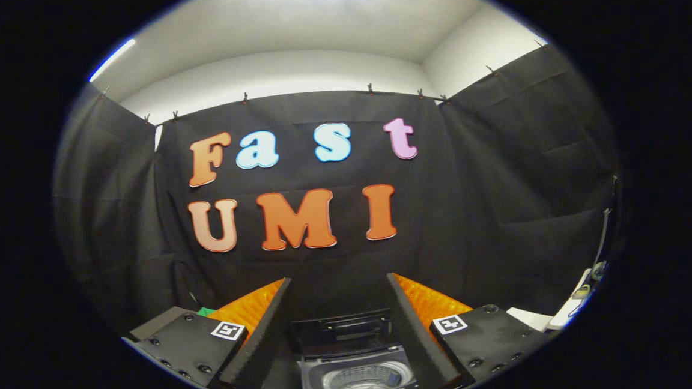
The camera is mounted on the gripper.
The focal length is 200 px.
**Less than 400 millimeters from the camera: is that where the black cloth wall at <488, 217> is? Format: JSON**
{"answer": false}

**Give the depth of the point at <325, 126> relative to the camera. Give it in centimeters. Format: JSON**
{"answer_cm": 106.1}

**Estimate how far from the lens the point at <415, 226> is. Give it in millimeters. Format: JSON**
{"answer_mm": 1000}

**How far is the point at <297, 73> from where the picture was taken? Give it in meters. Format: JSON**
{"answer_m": 1.277}

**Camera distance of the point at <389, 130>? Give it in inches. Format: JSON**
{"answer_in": 44.0}

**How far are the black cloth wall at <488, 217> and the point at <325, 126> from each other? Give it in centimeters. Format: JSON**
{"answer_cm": 111.5}

